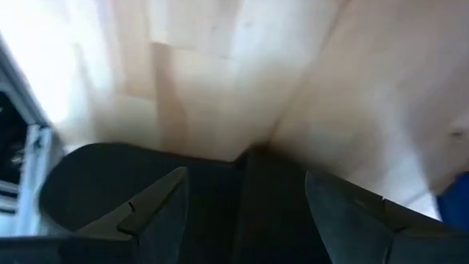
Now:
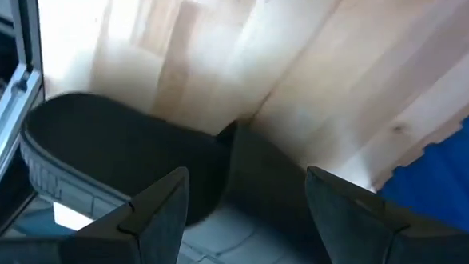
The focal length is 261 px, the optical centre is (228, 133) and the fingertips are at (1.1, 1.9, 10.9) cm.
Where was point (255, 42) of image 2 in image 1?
[247, 70]
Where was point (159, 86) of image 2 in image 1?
[160, 125]
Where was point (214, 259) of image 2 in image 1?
out of view
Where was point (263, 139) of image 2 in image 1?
[284, 159]
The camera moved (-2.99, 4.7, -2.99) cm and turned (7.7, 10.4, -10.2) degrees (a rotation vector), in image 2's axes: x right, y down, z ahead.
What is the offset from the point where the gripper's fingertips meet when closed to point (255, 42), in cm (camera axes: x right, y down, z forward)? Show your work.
Match in image 1: (247, 70)
Lens distortion: small
With the camera's turn undone = (247, 70) rotated by (-7.7, -10.4, 10.2) degrees = (207, 106)
Parallax in y = 106 - 42 = 64 px
Pixels from centre = 106 - 133 = -27 px
Depth = (focal length * move down - pixels from centre * move ahead) / parallax = (261 * 4.7 - (-27) * (-2.99)) / 64 = (1226.7 - 80.73) / 64 = 1145.97 / 64 = 17.9 cm
Right of the camera = (x - centre x) * depth / focal length = (255 - 228) * 17.9 / 261 = 1.9 cm
Down from the camera = (y - centre y) * depth / focal length = (42 - 133) * 17.9 / 261 = -6.2 cm
From the fingertips = (right, down, depth) - fingertips = (1.9, -6.2, 17.9) - (1.1, 1.9, 10.9) = (0.8, -8.1, 7.0) cm
Between the fingers? no
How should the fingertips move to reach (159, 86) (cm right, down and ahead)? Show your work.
Match in image 1: (160, 125)
Lens distortion: small
With the camera's turn undone = (160, 125) rotated by (-7.7, -10.4, 10.2) degrees = (106, 144)
Parallax in y = 144 - 86 = 58 px
Pixels from centre = 144 - 133 = 11 px
Depth = (focal length * move down - pixels from centre * move ahead) / parallax = (261 * 4.7 - 11 * (-2.99)) / 58 = (1226.7 - (-32.89)) / 58 = 1259.59 / 58 = 21.7 cm
Right of the camera = (x - centre x) * depth / focal length = (159 - 228) * 21.7 / 261 = -5.7 cm
Down from the camera = (y - centre y) * depth / focal length = (86 - 133) * 21.7 / 261 = -3.9 cm
From the fingertips = (right, down, depth) - fingertips = (-5.7, -3.9, 21.7) - (1.1, 1.9, 10.9) = (-6.8, -5.8, 10.8) cm
Between the fingers? no
